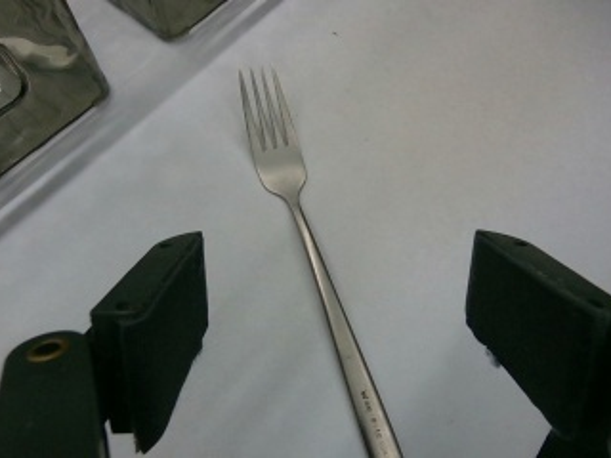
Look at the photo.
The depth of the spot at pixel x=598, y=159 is 222 millimetres.
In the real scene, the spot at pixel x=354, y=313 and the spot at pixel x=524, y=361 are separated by 107 millimetres, point to point.
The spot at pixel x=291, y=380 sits 173 millimetres from the camera.
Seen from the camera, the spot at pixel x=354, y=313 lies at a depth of 185 millimetres.
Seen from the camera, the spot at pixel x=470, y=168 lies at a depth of 214 millimetres.
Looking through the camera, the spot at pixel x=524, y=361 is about 81 millimetres away.
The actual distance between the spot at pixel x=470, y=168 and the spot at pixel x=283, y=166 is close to 97 millimetres.
